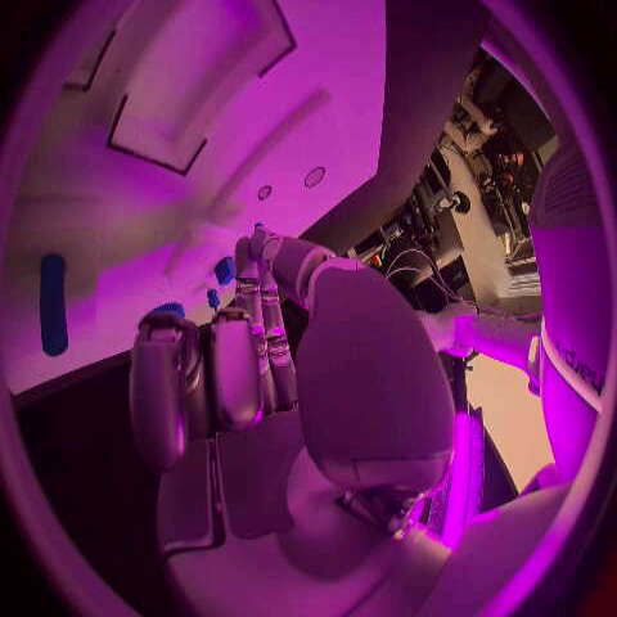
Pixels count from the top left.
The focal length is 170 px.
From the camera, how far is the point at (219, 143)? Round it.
7 centimetres

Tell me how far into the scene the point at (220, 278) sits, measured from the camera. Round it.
17 centimetres

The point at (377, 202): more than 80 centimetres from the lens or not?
No

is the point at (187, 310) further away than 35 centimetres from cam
No

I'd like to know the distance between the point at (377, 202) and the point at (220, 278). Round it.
33 centimetres

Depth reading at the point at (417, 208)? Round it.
47 centimetres

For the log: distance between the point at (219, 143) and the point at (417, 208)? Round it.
62 centimetres

